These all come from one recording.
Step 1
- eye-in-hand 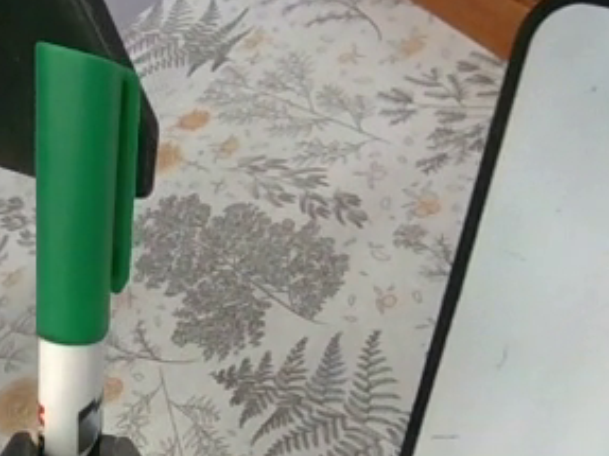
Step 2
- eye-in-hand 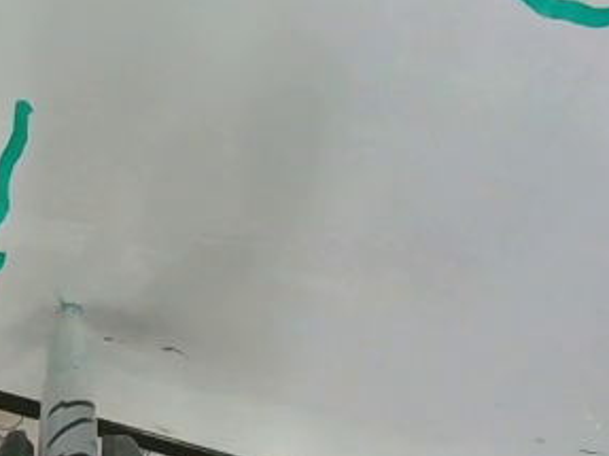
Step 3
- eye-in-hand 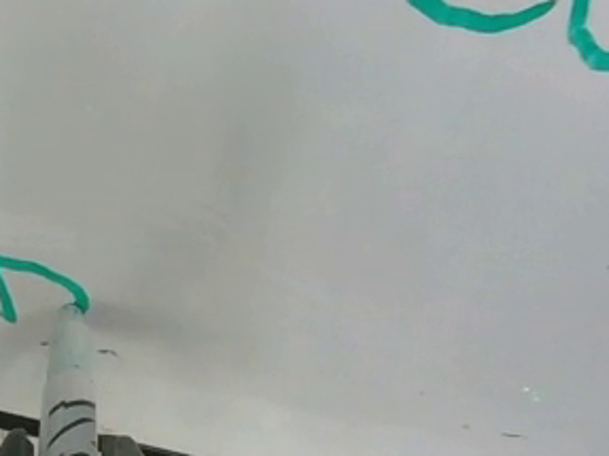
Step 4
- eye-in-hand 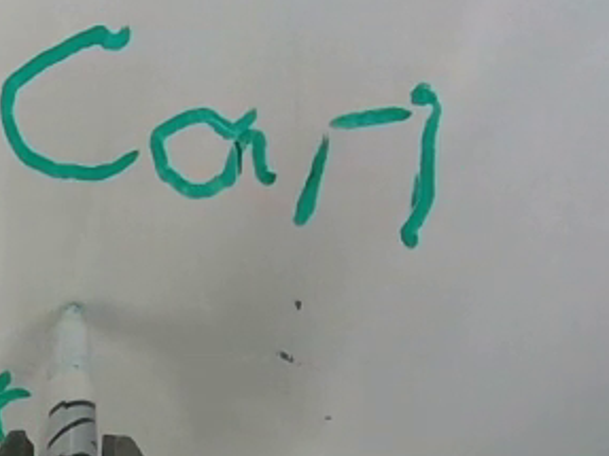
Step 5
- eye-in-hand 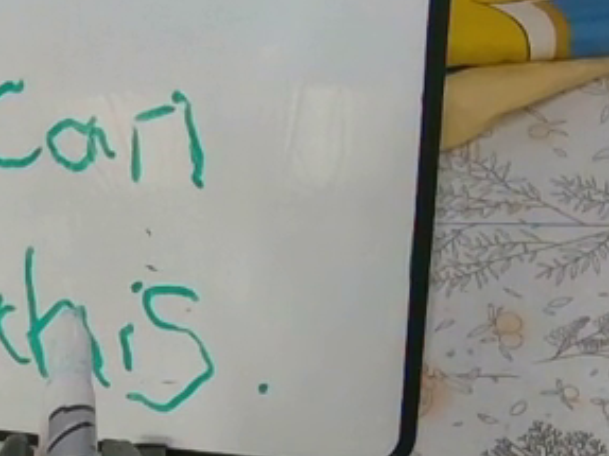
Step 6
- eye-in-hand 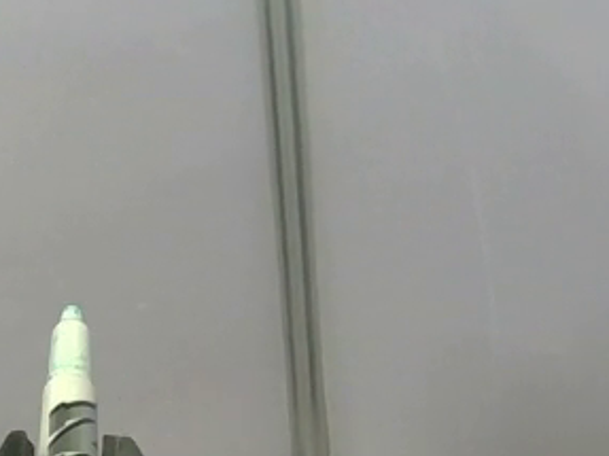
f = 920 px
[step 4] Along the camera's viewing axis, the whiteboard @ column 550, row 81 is 183 millimetres out.
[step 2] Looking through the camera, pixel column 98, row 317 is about 195 millimetres away.
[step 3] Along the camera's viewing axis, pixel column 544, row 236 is 191 millimetres out.
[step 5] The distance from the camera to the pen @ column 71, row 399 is 151 millimetres.
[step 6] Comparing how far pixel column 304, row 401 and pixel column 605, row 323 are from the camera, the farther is pixel column 304, row 401.
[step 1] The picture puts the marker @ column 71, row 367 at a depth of 129 millimetres.
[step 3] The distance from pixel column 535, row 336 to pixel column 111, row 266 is 89 millimetres.
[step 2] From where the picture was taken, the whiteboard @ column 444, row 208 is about 183 millimetres away.
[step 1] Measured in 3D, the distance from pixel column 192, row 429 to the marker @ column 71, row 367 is 356 millimetres.
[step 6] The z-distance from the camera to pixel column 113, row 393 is 882 millimetres.
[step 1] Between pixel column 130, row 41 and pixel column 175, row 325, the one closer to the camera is pixel column 175, row 325.
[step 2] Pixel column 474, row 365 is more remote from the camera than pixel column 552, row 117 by 32 millimetres.
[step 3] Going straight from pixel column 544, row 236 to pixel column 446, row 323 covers 26 millimetres.
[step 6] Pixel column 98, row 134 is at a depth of 846 millimetres.
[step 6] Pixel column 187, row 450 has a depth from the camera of 955 millimetres.
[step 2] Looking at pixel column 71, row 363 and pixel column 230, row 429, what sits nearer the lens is pixel column 71, row 363.
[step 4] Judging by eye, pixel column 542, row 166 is 191 millimetres from the camera.
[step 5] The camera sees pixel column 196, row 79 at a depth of 294 millimetres.
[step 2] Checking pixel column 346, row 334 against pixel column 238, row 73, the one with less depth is pixel column 238, row 73.
